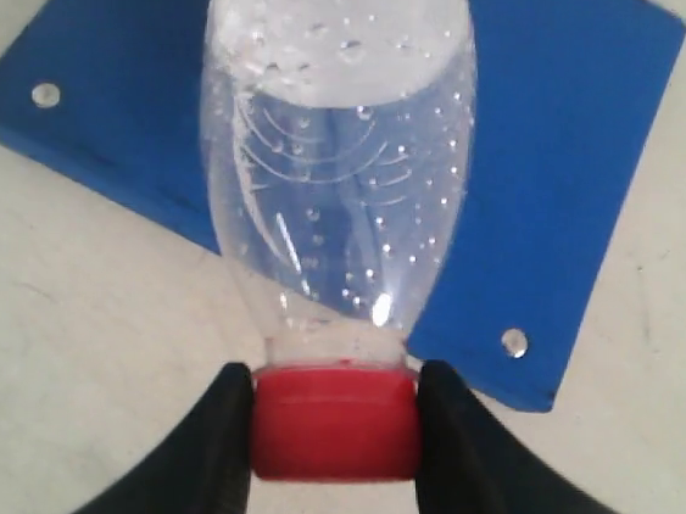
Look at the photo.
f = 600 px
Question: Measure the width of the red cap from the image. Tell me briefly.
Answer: Just about 1.8cm.

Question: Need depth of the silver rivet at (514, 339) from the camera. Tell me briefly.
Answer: 18.0cm.

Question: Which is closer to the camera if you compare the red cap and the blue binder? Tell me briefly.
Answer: the red cap

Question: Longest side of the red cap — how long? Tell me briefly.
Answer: Approximately 2.9cm.

